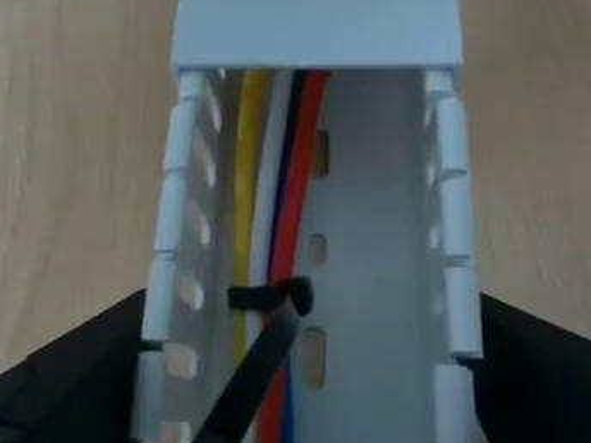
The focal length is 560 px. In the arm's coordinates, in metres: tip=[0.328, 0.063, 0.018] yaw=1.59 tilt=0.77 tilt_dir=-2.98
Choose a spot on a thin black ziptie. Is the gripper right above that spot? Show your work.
Thin black ziptie: at (274, 301)
Spot straight below the gripper: (320, 328)
Error right in the image ≈ -0.009 m
Error up in the image ≈ 0.003 m
Image right, in the arm's axes = (cos(yaw), sin(yaw)) = (cos(1.59), sin(1.59)) = (-0.019, 1.000)
Image up, in the arm's axes = (-sin(yaw), cos(yaw)) = (-1.000, -0.019)
Move = error right * image right + error up * image up = -0.009 * (-0.019, 1.000) + 0.003 * (-1.000, -0.019) = (-0.003, -0.009) m
Goal = tip + move = (0.328, 0.063) + (-0.003, -0.009) = (0.325, 0.054) m
Distance to move = sqrt((-0.003)^2 + (-0.009)^2) = 0.009 m
Lined up (within 0.02 m)? 0.009 < 0.02, so yes
